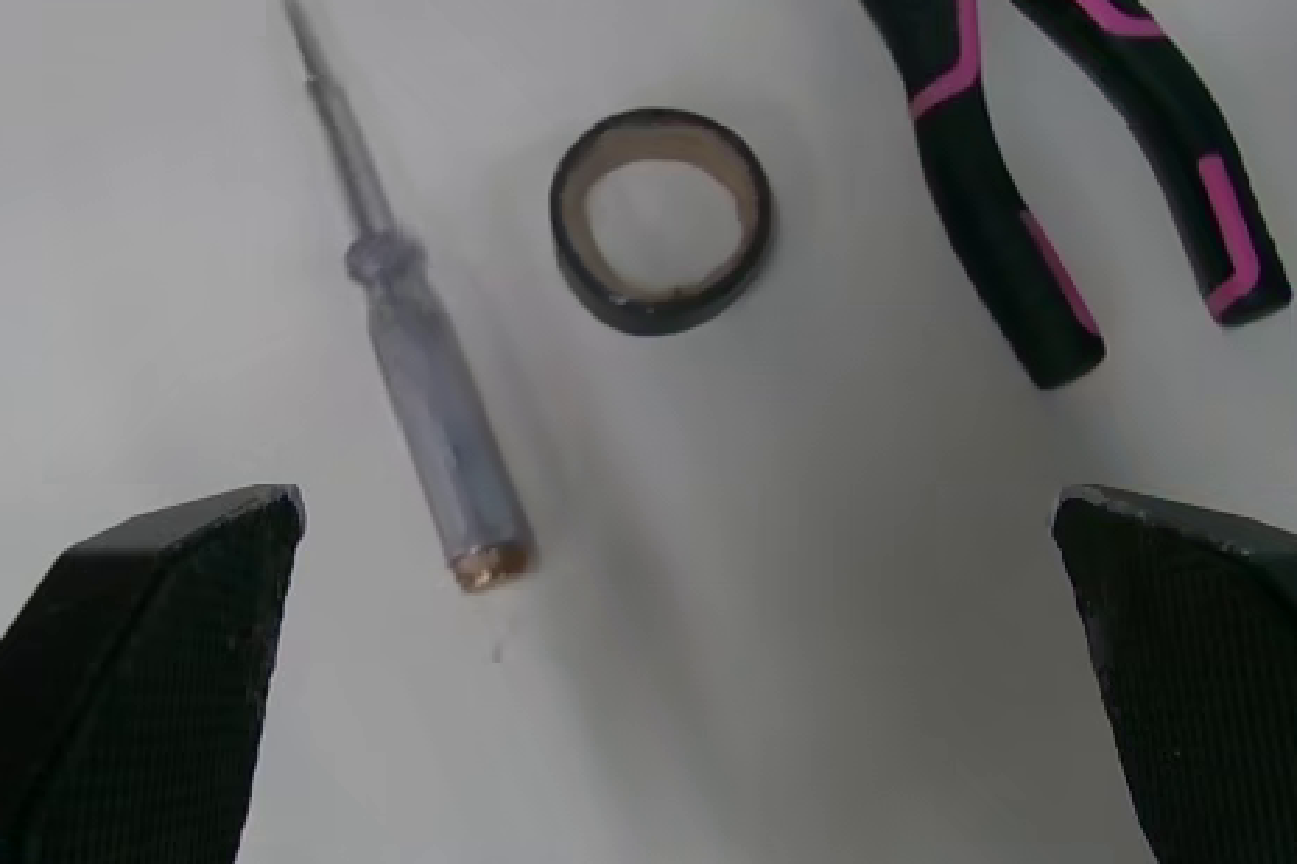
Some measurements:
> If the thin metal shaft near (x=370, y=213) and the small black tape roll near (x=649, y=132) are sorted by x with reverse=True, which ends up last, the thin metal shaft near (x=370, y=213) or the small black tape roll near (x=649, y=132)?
the thin metal shaft
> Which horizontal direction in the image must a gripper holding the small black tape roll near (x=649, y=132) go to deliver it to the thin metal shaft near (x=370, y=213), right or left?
left
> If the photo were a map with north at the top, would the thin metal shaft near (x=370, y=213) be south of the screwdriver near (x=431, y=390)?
no
